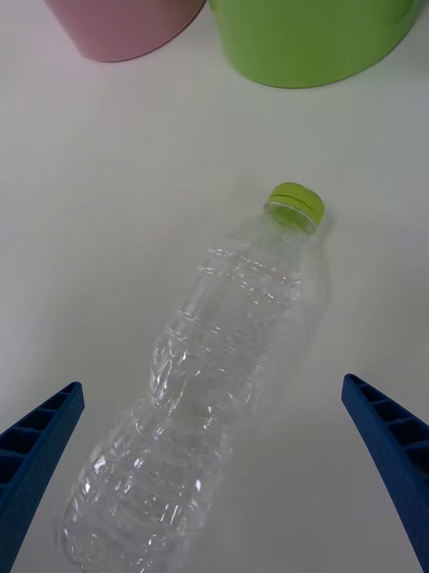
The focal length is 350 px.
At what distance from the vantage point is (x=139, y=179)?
27.6 cm

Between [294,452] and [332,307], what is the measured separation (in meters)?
0.083

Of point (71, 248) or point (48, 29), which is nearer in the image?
point (71, 248)

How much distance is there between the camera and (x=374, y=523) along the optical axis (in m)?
0.169

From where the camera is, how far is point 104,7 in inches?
11.02

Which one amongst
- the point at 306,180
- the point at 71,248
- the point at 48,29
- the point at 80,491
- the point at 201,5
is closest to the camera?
the point at 80,491

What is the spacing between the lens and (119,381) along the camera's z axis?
228 millimetres

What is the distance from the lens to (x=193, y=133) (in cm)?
27.5

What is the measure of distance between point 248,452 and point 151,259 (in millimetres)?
140

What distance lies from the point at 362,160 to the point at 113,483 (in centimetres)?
23.5

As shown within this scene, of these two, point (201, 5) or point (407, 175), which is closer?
point (407, 175)

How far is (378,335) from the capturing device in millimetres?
194

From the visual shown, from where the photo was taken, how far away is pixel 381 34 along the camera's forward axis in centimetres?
23.1

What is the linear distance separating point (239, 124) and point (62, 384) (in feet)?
0.749

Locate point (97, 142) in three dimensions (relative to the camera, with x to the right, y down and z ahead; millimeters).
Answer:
(-98, -127, 302)

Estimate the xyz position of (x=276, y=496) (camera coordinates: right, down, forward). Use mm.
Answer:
(35, 109, 183)

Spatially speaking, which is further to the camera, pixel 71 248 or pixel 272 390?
pixel 71 248

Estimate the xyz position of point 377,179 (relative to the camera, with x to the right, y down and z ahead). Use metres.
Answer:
(0.106, -0.070, 0.222)

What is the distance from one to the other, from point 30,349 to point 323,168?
0.242 m

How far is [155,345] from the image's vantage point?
0.229m

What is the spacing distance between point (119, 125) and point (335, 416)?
0.916 feet

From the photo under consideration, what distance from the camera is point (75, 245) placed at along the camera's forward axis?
0.273 m

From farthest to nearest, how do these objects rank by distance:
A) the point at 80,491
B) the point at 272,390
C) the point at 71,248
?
the point at 71,248, the point at 272,390, the point at 80,491
